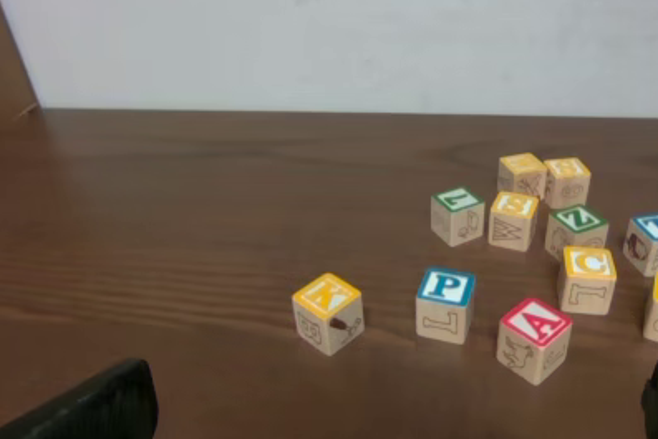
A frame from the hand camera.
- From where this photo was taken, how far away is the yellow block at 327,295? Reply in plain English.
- 31.8 centimetres from the camera.
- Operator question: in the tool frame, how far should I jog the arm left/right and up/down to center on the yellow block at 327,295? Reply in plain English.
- The alignment correction needed for the yellow block at 327,295 in the gripper's own frame is 4.0 centimetres left and 11.9 centimetres down.
